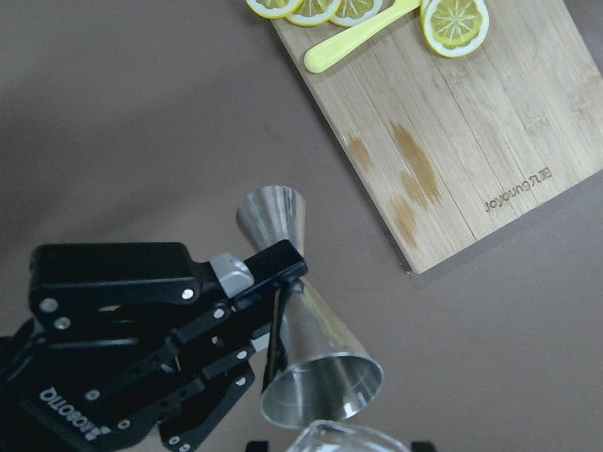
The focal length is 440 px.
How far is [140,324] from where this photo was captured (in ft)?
0.586

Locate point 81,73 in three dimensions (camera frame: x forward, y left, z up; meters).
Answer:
(0.405, 0.206, 0.140)

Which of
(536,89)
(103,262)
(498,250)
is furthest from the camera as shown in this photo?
(498,250)

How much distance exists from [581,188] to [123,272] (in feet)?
1.422

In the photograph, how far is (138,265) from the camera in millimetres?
166

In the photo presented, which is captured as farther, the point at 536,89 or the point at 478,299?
the point at 478,299

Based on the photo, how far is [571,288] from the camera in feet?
1.424

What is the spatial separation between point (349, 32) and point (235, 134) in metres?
0.137

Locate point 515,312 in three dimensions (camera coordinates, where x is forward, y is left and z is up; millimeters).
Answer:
(435, -213, -88)

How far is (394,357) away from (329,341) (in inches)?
11.95

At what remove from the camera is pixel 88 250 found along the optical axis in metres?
0.164

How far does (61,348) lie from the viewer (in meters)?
0.163

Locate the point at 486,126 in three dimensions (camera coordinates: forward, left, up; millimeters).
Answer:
(401, -169, 90)

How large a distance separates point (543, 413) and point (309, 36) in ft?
1.440

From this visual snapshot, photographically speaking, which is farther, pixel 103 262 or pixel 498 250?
pixel 498 250

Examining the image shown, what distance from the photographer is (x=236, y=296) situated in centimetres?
19.0

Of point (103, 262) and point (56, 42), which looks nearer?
point (103, 262)

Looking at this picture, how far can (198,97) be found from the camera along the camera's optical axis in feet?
1.344

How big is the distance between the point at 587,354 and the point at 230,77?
17.67 inches

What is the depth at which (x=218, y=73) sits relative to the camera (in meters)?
0.408

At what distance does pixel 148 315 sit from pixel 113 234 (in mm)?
267

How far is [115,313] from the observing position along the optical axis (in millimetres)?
180

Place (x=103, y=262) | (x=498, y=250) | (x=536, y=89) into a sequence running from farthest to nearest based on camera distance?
1. (x=498, y=250)
2. (x=536, y=89)
3. (x=103, y=262)
